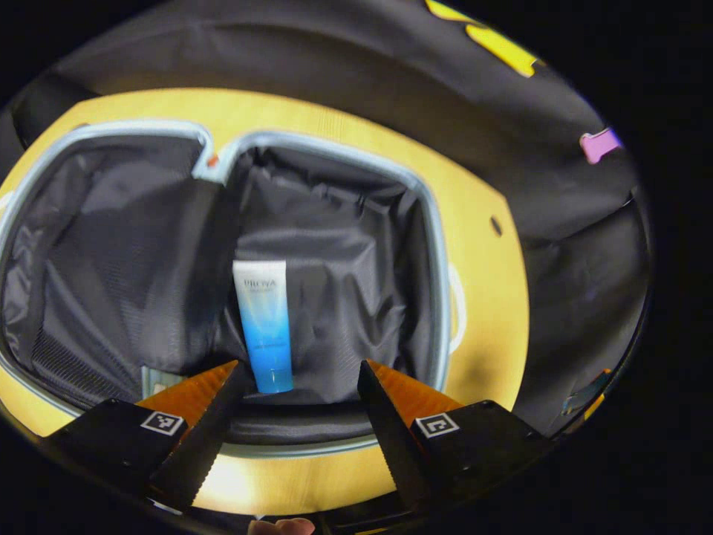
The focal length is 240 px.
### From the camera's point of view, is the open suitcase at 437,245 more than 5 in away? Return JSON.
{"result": true}

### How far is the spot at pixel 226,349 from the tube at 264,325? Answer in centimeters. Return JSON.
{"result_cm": 4.1}

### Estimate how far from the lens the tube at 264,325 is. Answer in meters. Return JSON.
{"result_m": 0.176}

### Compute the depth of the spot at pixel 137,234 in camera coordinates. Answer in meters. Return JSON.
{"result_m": 0.124}

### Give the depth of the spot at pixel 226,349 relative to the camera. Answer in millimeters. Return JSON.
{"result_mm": 163}

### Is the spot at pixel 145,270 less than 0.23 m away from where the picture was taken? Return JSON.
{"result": true}

